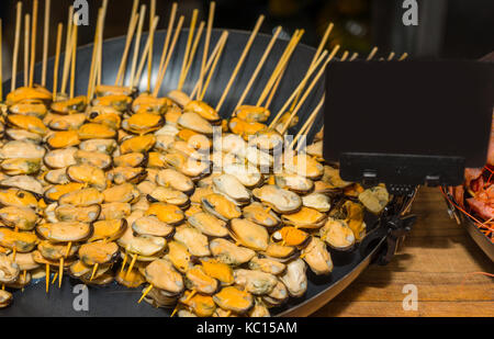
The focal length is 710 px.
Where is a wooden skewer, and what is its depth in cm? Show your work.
Location: (240, 61)
Edges: (216, 111), (262, 15)
Apparent size = √((262 − 216)² + (111 − 15)²) = 106 px
True size ≈ 9.5 cm
Distance from the camera = focal length × true size / apparent size = 710 × 9.5 / 106 = 63.6 cm
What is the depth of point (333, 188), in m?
0.527
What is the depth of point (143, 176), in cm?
54.8
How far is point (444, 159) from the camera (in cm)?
46.0
